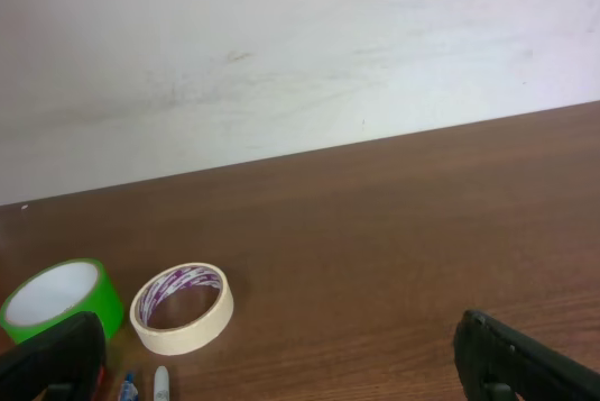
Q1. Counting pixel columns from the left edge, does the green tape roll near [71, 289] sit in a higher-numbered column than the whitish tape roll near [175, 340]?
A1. no

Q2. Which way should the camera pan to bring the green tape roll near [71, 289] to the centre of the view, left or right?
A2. left

